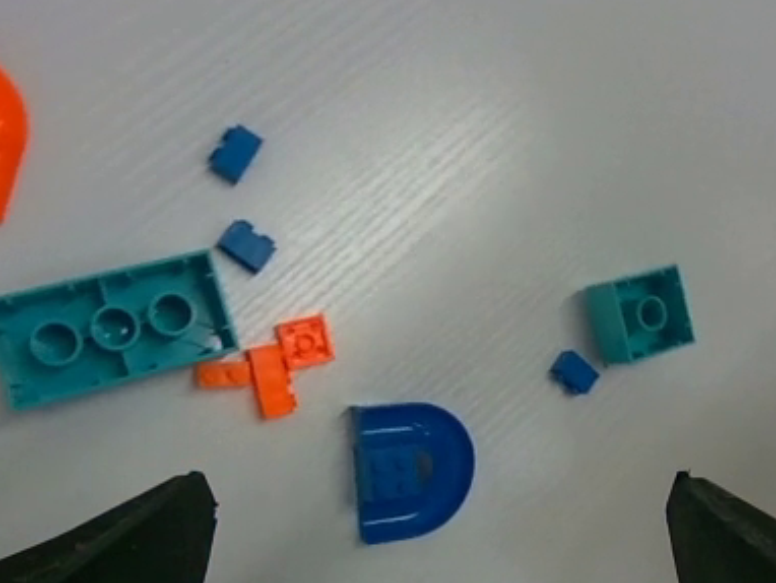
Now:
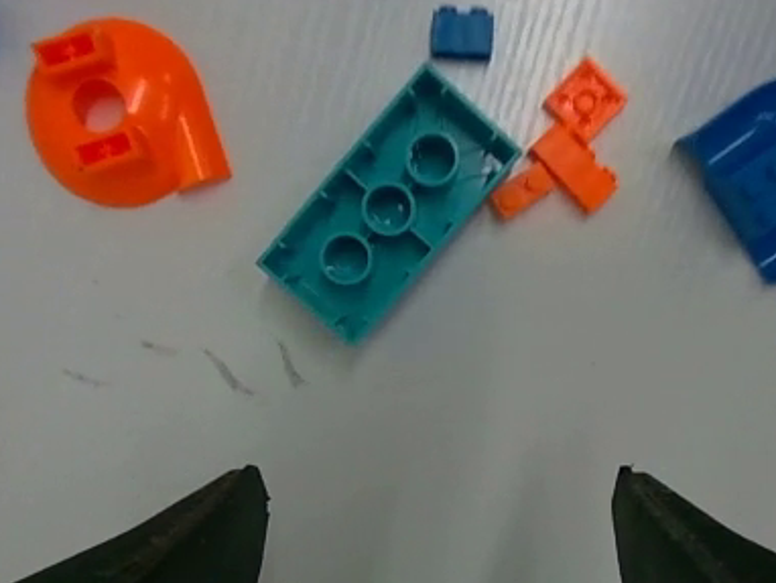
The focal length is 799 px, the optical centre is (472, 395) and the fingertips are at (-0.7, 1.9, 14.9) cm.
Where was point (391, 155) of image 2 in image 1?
[141, 291]
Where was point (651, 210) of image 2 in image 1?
[308, 442]
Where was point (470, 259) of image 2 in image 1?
[155, 400]
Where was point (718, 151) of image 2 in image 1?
[373, 428]
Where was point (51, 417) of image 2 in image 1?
out of view
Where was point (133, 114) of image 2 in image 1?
out of view
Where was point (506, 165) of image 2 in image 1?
[224, 350]
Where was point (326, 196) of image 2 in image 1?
[71, 289]
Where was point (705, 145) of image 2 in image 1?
[367, 419]
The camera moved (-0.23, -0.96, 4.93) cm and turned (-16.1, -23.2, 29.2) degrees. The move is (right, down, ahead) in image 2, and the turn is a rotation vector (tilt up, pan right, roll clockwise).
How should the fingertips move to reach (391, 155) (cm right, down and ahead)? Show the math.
In image 1: (141, 291)
Lens distortion: small, but the point shifts too little to triangulate reliably
Depth by eye ≈ 20.0 cm
Right of the camera = (x − centre x) × depth / focal length = (391 − 472) × 20.0 / 799 = -2.0 cm
Down from the camera = (y − centre y) × depth / focal length = (155 − 395) × 20.0 / 799 = -6.0 cm
From the fingertips = (right, down, depth) − fingertips = (-2.0, -6.0, 20.0) − (-0.7, 1.9, 14.9) = (-1.3, -7.9, 5.1) cm
Is that point where the fingertips would close? no
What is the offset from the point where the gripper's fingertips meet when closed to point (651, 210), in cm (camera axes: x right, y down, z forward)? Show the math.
In image 1: (308, 442)
Lens distortion: small
Without the rotation = (308, 442) rotated by (16.1, 23.2, -29.2) degrees = (610, 214)
Parallax in x = 610 − 651 = -41 px
Pixels from centre = 610 − 472 = 138 px
Depth = (focal length × move right − pixels from centre × move ahead) / parallax = (799 × (-0.23) − 138 × 4.93) / (-41) = (-183.77 − 680.34) / (-41) = -864.11 / (-41) = 21.1 cm
Right of the camera = (x − centre x) × depth / focal length = (651 − 472) × 21.1 / 799 = 4.7 cm
Down from the camera = (y − centre y) × depth / focal length = (210 − 395) × 21.1 / 799 = -4.9 cm
From the fingertips = (right, down, depth) − fingertips = (4.7, -4.9, 21.1) − (-0.7, 1.9, 14.9) = (5.4, -6.8, 6.2) cm
Is that point where the fingertips would close? no
